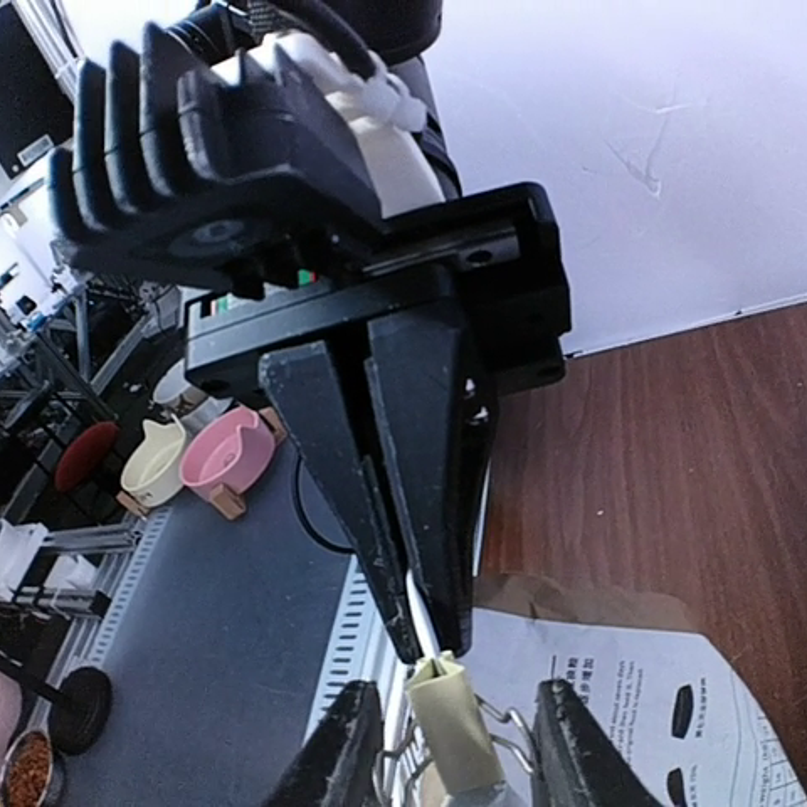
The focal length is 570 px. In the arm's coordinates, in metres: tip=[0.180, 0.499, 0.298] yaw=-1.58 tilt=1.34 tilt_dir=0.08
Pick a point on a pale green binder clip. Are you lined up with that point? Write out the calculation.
Pale green binder clip: pixel (458, 723)
Going straight down, the gripper lands at: (469, 715)
Offset right in the picture ≈ -0.003 m
Offset up in the picture ≈ -0.001 m
Picture right, in the arm's axes = (cos(yaw), sin(yaw)) = (cos(-1.58), sin(-1.58)) = (-0.009, -1.000)
Picture up, in the arm's axes = (-sin(yaw), cos(yaw)) = (1.000, -0.009)
Move = offset right × picture right + offset up × picture up = -0.003 × (-0.009, -1.000) + (-0.001) × (1.000, -0.009) = (-0.001, 0.003) m
Target = tip + move = (0.180, 0.499) + (-0.001, 0.003) = (0.179, 0.502) m
Distance to move = √((-0.001)² + 0.003²) = 0.003 m
Lined up (within 0.02 m)? 0.003 < 0.02, so yes
